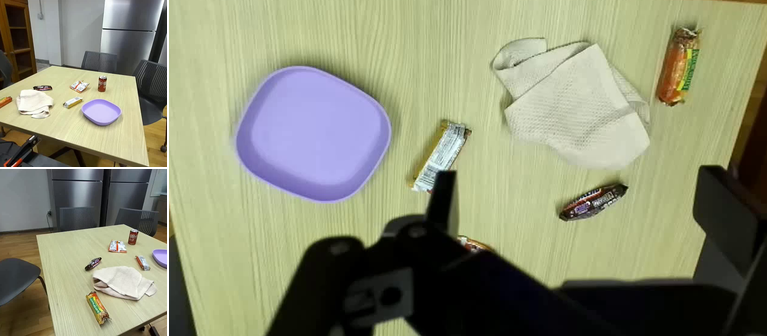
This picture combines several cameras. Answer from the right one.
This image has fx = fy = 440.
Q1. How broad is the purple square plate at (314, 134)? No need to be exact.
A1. ~186 mm

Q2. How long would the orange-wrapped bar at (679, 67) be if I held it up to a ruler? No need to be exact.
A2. ~121 mm

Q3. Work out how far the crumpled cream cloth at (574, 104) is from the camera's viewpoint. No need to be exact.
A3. ~675 mm

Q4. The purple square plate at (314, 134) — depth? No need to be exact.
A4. ~629 mm

